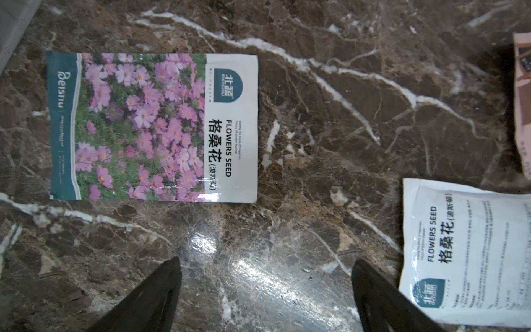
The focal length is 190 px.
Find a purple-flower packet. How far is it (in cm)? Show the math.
Position in the image: (152, 126)
Edge pixels: (50, 126), (256, 128)
Span in pixels = sqrt((256 - 50)**2 + (128 - 126)**2) = 206 px
Actual span ~ 17.5 cm
Distance from the camera = focal length * actual span / span in pixels = 190 * 17.5 / 206 = 16.1 cm
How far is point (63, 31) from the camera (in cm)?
15.8
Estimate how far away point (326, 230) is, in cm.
15.7
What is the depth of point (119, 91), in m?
0.157
